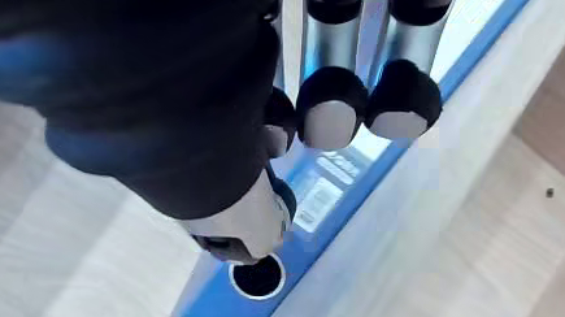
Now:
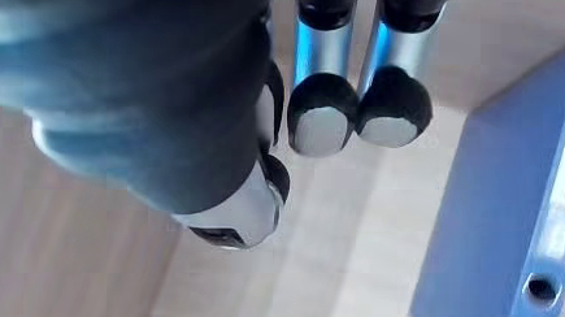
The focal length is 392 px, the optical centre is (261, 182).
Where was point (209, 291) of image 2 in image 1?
[1, 129]
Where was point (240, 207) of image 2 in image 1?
on the gripper
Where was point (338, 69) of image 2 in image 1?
on the gripper
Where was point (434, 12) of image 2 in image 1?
on the gripper
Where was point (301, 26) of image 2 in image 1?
on the gripper
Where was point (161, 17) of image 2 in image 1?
on the gripper
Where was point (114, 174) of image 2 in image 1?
on the gripper
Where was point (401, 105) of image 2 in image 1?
on the gripper
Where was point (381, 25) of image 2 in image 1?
on the gripper
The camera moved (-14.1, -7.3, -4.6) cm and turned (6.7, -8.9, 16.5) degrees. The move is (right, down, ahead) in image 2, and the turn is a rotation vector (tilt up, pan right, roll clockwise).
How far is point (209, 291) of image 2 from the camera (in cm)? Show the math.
Match in image 1: (1, 129)
Lens distortion: small
With the camera's turn undone = (1, 129) rotated by (-6.7, 8.9, -16.5) degrees = (83, 238)
Shift in x = 83 - 209 = -126 px
Pixels from centre = 83 - 261 = -178 px
Depth = (focal length * move right - pixels from centre * move ahead) / shift = (392 * (-14.1) - (-178) * (-4.6)) / (-126) = (-5527.2 - 818.8) / (-126) = -6346 / (-126) = 50.4 cm
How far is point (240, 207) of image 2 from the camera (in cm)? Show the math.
Match in image 1: it moves with the camera, so can't triangulate
Estimated depth ~ 8.4 cm
